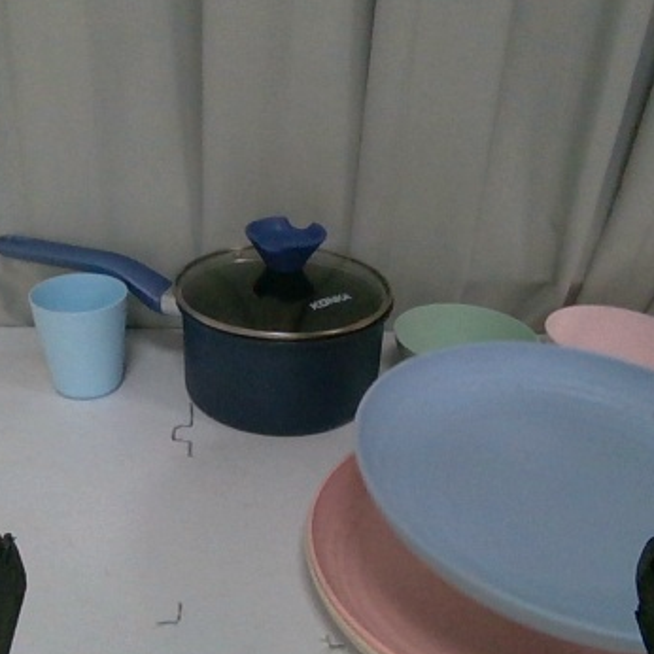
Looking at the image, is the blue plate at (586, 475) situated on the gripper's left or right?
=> right
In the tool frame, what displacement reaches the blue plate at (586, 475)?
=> right by 18.0 cm, down by 18.2 cm, forward by 25.6 cm
